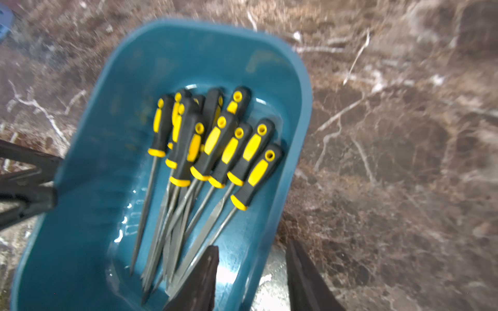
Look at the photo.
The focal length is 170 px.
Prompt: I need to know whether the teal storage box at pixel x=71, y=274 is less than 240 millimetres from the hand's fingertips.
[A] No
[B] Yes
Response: B

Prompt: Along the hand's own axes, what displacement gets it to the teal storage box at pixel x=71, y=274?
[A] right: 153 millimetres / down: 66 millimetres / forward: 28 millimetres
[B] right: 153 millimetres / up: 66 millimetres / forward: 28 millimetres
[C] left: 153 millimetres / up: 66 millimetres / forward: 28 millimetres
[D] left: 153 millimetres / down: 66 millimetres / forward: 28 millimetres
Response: D

